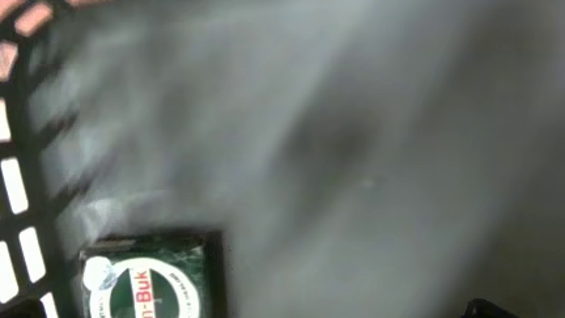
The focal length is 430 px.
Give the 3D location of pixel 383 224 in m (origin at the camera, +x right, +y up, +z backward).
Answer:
(0.056, -0.037, -0.241)

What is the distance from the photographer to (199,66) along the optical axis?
0.222 meters

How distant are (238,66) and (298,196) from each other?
77 millimetres

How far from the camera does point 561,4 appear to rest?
0.240 m

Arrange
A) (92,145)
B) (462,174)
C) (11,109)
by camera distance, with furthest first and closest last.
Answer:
1. (462,174)
2. (92,145)
3. (11,109)

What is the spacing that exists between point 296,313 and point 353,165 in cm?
8.9

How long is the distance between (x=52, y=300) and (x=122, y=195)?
64 millimetres

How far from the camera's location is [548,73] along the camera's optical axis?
243 mm

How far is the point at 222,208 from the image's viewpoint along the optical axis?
0.760 ft

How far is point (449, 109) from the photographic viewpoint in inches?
9.42

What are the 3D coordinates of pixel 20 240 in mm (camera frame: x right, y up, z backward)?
(-126, -39, -192)

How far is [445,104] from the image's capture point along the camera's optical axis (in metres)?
0.239

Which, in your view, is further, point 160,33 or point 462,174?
point 462,174

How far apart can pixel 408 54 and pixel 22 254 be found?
0.220 meters

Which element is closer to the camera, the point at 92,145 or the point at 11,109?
the point at 11,109

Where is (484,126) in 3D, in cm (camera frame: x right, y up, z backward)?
(11.0, 1.8, -24.2)

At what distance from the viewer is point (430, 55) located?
23.5cm

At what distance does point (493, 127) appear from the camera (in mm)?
243

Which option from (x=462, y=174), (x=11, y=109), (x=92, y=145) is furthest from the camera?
(x=462, y=174)

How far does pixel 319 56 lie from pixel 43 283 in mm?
184

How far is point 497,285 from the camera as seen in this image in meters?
0.250

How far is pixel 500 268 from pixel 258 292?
139 mm
